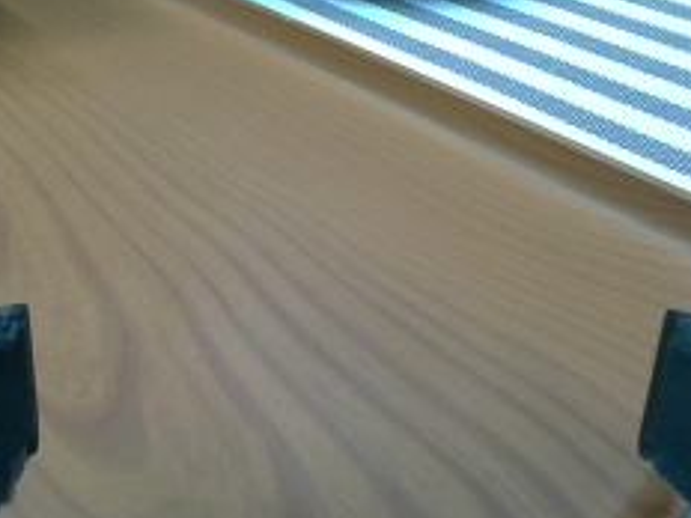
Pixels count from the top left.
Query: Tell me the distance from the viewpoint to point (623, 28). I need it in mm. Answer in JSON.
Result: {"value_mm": 270}
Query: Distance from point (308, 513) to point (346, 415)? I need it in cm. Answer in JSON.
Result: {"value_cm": 2.4}
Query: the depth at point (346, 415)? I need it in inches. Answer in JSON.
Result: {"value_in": 5.8}
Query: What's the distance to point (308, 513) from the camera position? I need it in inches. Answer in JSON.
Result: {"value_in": 5.1}
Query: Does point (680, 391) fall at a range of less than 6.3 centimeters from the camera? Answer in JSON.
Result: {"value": false}
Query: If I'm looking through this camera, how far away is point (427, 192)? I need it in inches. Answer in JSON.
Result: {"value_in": 7.8}
